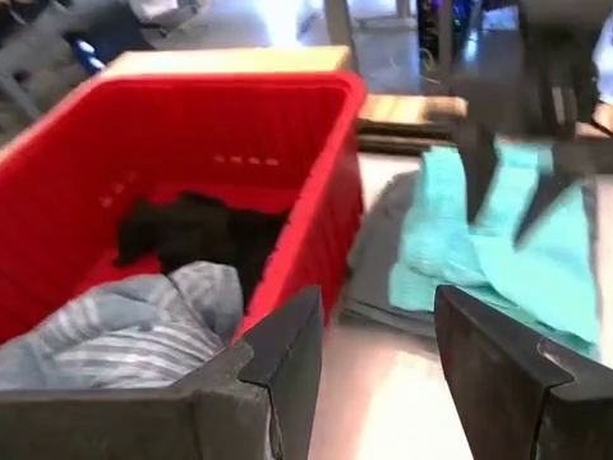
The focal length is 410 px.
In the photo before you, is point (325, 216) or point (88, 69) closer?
point (325, 216)

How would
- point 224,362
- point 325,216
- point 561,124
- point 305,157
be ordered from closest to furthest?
point 224,362 < point 561,124 < point 325,216 < point 305,157

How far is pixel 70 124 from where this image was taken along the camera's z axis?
0.603 metres

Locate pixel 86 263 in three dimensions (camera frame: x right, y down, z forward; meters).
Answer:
(-0.334, 0.052, 0.655)

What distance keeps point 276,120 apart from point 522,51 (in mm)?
354

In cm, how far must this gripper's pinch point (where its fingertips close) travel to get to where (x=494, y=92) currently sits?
27.6

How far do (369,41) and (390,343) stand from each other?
3.123 m

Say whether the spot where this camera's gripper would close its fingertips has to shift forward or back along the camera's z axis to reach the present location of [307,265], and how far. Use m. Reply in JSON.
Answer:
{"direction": "forward", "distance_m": 0.286}

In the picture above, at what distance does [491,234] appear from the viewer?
1.477ft

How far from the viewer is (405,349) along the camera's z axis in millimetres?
487

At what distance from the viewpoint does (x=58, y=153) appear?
59.2 cm

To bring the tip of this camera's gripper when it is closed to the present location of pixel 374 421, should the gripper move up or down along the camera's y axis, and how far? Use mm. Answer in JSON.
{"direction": "down", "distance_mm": 187}

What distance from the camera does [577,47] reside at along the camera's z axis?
10.56 inches

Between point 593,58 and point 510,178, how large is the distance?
237 millimetres

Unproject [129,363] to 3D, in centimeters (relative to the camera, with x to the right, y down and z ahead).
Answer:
(-17.1, 13.0, 41.5)

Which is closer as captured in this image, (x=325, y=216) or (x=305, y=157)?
(x=325, y=216)

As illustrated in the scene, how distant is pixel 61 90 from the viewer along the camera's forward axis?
119.81 inches

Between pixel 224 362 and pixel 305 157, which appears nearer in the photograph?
pixel 224 362

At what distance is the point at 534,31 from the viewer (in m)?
0.290

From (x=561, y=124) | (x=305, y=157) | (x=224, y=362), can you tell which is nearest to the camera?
(x=224, y=362)

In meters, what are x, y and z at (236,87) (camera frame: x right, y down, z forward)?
(-0.091, -0.190, 0.561)

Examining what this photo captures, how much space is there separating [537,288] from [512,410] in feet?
1.273

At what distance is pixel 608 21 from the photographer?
10.82 inches

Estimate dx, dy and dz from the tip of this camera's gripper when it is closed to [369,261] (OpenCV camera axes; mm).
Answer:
(68, 22, 450)

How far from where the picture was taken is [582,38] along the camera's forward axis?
267mm

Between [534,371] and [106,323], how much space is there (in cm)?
47.9

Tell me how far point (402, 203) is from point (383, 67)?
251.8 centimetres
